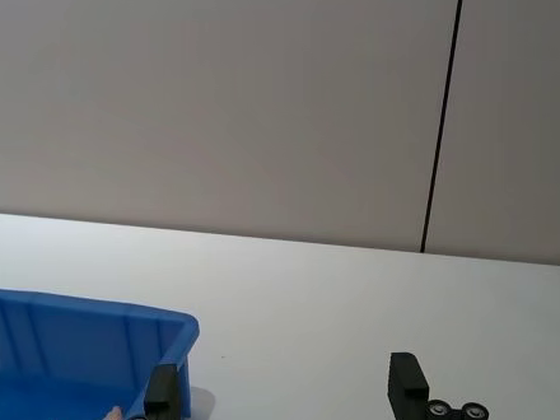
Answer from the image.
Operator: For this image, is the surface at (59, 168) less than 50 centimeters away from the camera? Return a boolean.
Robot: false
